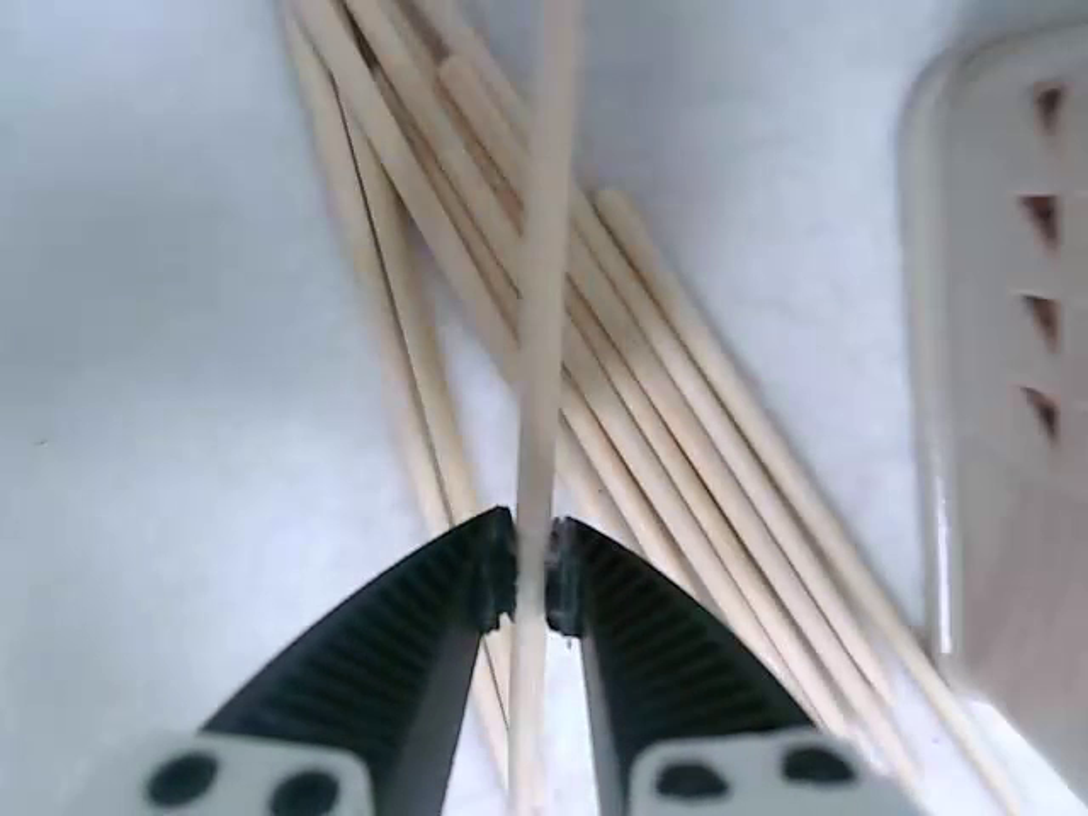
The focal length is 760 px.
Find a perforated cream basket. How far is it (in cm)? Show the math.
Position in the image: (1003, 340)
Opposite edges: (992, 39), (992, 704)
Size in the image = 704 - 39 = 665 px
Physical size ≈ 13.1 cm
Depth = focal length * physical size / size in the image = 760 * 13.1 / 665 = 15.0 cm
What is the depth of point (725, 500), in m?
0.160
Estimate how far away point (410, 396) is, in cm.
15.0
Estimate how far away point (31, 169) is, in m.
0.133
